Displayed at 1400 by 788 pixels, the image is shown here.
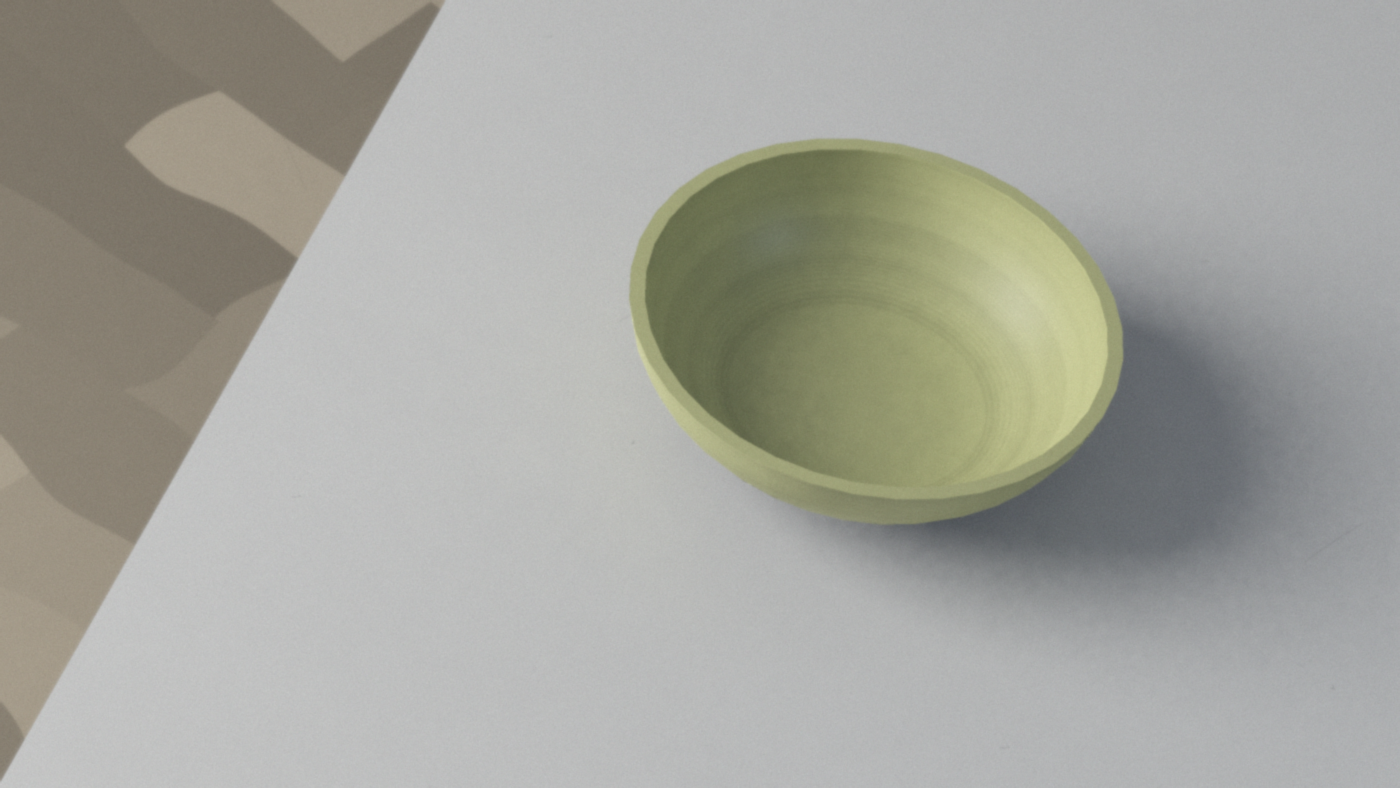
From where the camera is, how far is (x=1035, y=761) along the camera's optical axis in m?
1.14

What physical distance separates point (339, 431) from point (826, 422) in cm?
9.3

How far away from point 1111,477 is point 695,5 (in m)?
0.14

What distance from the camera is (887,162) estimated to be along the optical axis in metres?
1.20

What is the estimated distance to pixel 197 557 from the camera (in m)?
1.14

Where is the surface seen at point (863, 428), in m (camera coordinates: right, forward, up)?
(0.031, 1.182, -0.007)

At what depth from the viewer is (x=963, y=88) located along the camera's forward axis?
1.26 meters

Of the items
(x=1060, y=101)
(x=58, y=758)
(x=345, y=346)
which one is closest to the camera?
(x=58, y=758)

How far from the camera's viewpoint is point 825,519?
117.0 cm

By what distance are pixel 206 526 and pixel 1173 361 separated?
0.20 metres

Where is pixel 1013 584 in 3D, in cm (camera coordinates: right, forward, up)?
(5.9, 116.5, -3.6)

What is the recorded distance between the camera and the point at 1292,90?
50.07 inches

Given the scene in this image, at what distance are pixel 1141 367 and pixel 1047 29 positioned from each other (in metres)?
0.10

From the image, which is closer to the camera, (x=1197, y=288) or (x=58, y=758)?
(x=58, y=758)

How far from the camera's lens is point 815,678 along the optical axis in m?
1.14

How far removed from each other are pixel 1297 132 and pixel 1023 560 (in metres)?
0.14

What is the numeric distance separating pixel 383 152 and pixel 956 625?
0.515ft

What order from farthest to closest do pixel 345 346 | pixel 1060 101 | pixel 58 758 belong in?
pixel 1060 101 > pixel 345 346 > pixel 58 758

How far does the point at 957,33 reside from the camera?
1.27m

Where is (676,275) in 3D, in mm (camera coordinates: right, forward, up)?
(-5, 1186, 23)

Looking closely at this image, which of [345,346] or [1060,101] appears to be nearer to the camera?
[345,346]

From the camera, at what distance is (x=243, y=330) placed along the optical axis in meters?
1.89
